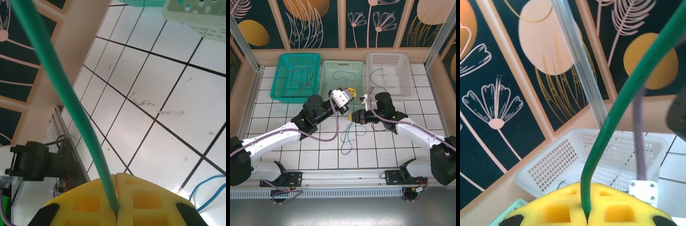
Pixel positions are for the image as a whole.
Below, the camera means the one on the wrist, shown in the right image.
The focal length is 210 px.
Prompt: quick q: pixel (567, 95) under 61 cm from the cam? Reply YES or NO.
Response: NO.

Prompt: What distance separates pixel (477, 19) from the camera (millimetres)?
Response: Roughly 550 mm from the viewpoint.

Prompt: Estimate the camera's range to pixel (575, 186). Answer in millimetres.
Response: Approximately 85 mm.

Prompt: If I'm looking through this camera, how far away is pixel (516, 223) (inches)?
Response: The camera is 2.4 in from pixel (516, 223).

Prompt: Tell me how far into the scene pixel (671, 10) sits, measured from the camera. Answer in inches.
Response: Approximately 20.9 in.

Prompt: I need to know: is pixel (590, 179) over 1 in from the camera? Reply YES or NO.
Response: YES.

